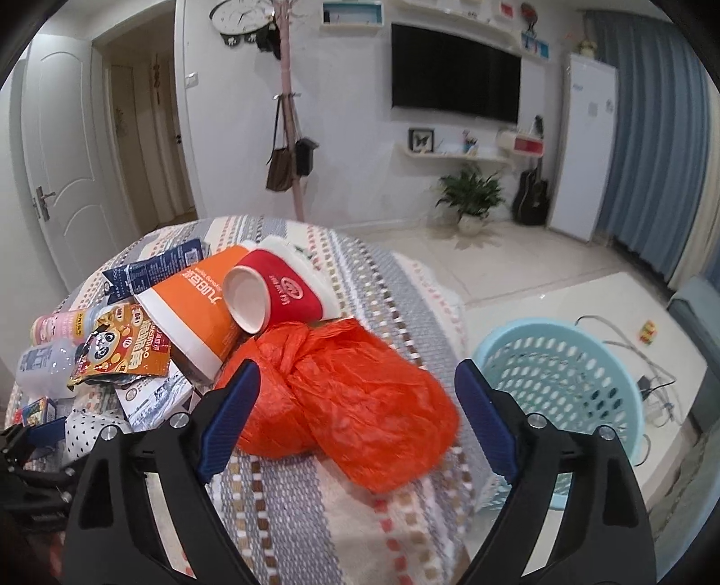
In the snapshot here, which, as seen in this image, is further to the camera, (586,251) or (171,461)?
(586,251)

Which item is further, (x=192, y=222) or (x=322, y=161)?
(x=322, y=161)

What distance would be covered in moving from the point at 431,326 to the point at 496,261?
1662 mm

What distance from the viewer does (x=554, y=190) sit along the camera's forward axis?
6.166 ft

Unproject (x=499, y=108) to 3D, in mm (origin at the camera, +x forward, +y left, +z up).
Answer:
(1507, -1010, 1343)

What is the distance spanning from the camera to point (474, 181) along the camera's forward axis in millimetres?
1701

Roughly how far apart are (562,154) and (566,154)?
0.06 m

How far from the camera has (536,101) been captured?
153.9 cm

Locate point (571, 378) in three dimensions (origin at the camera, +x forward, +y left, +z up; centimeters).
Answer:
(32.4, -32.8, -13.5)

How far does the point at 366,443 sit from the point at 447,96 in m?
1.96

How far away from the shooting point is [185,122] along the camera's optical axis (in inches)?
46.57

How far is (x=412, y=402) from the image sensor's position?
0.414 feet

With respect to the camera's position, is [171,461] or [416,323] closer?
[171,461]

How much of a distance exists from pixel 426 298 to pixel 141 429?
26.0 cm

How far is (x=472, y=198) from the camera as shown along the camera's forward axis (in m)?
1.68

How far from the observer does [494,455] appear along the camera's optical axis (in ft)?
0.22

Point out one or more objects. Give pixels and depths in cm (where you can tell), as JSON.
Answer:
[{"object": "coat rack", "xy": [288, 113], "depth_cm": 117.2}, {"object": "white low table", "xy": [621, 297]}, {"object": "red cup", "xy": [279, 293], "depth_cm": 18.8}, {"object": "orange plastic bag", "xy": [356, 410], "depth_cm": 12.7}, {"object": "light blue laundry basket", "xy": [563, 374], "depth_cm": 33.5}, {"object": "orange paper cup", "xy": [198, 306], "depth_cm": 17.9}]

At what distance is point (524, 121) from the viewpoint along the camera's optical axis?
64.65 inches
